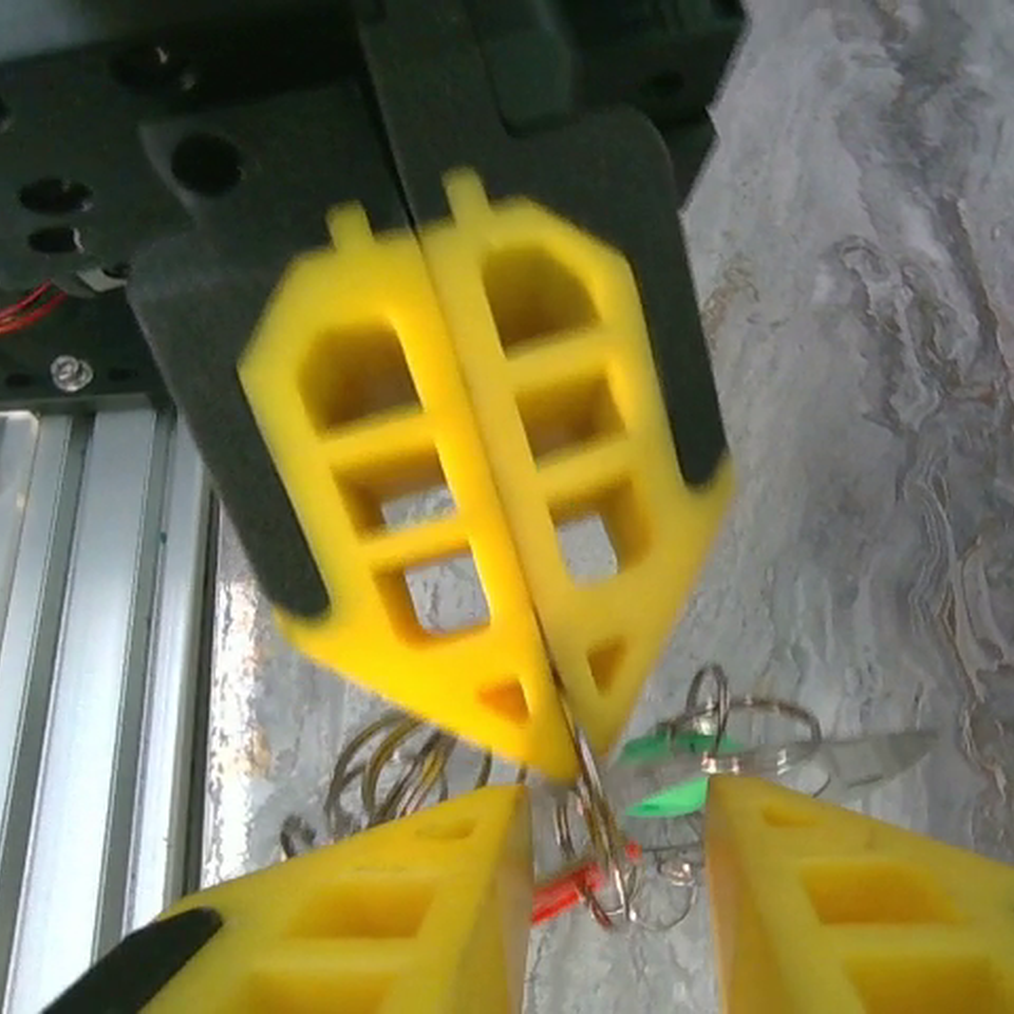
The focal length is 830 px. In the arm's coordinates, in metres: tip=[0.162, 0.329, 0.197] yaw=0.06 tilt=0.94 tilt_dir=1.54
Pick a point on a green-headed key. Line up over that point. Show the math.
Green-headed key: pixel (672, 772)
Where the gripper would land: (552, 902)
Error right in the image ≈ 0.036 m
Error up in the image ≈ 0.036 m
Image right, in the arm's axes = (cos(yaw), sin(yaw)) = (cos(0.06), sin(0.06)) = (0.998, 0.060)
Image up, in the arm's axes = (-sin(yaw), cos(yaw)) = (-0.060, 0.998)
Move = error right × image right + error up × image up = 0.036 × (0.998, 0.060) + 0.036 × (-0.060, 0.998) = (0.034, 0.038) m
Target = tip + move = (0.162, 0.329) + (0.034, 0.038) = (0.196, 0.367) m
Length of the move = √(0.034² + 0.038²) = 0.051 m
Lined up before moving (within 0.02 m)? 0.051 ≥ 0.02, so no
